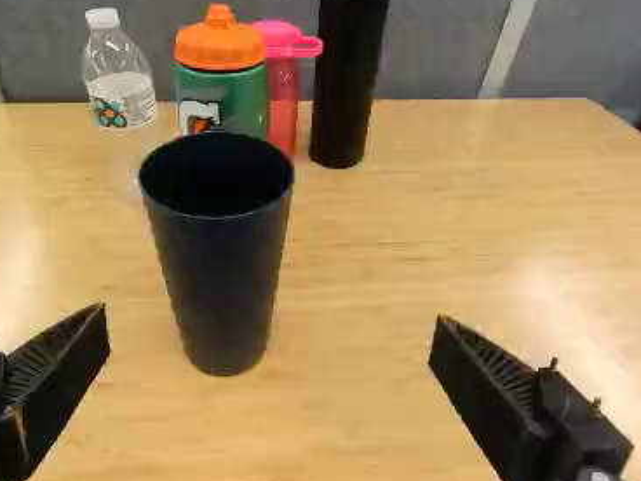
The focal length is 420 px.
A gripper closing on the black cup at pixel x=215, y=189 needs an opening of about 7.4 cm.
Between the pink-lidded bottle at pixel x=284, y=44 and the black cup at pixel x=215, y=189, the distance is 23.0 cm.
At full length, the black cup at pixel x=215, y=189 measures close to 17.0 cm.
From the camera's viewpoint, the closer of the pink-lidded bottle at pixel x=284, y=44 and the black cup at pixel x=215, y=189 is the black cup.
